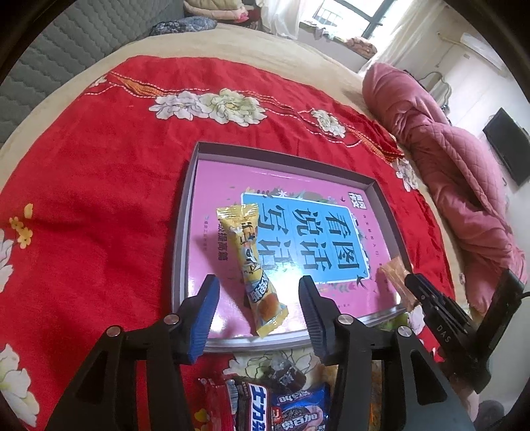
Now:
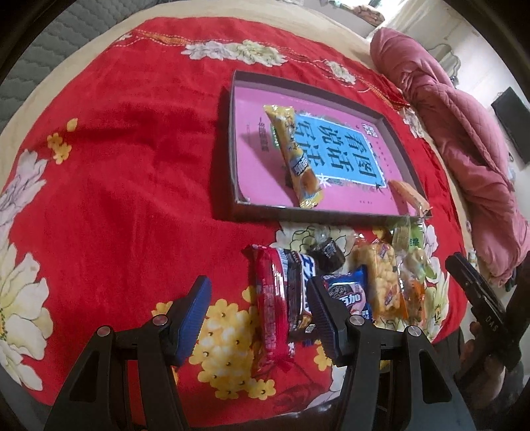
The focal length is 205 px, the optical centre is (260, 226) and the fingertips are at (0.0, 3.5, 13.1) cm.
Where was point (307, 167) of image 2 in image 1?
[266, 294]
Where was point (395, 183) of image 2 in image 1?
[381, 267]
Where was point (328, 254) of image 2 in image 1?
[283, 383]
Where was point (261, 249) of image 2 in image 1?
[209, 385]
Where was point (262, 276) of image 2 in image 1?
[210, 409]
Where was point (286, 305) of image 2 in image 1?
out of view
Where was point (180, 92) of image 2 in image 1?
[133, 174]
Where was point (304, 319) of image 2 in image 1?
out of view
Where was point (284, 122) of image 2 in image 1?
[240, 237]
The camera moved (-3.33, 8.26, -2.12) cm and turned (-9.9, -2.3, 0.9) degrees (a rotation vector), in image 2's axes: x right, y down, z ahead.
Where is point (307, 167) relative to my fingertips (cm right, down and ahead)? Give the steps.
Match in image 1: (266, 294)
Lens distortion: small
With the camera's turn undone = (266, 294) rotated by (9.9, 2.3, -0.9) degrees = (275, 256)
Disparity in y = 256 − 167 = 89 px
Pixels from centre = 256 − 226 = 30 px
Depth = (focal length × move down − pixels from centre × move ahead) / disparity = (205 × 8.26 − 30 × (-2.12)) / 89 = (1693.3 − (-63.6)) / 89 = 1756.9 / 89 = 19.7 cm
Right of the camera ≈ 4.7 cm
Down from the camera ≈ -5.9 cm
Offset = (right, down, depth) − fingertips = (4.7, -5.9, 19.7) − (0.0, 3.5, 13.1) = (4.7, -9.4, 6.6) cm
Between the fingers? no
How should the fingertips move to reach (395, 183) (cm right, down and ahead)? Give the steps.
Match in image 1: (381, 267)
Lens distortion: too large to triangulate
Estimated depth ≈ 25.6 cm
Right of the camera ≈ 20.3 cm
Down from the camera ≈ -6.6 cm
Offset = (right, down, depth) − fingertips = (20.3, -6.6, 25.6) − (0.0, 3.5, 13.1) = (20.3, -10.1, 12.5) cm
Between the fingers? no
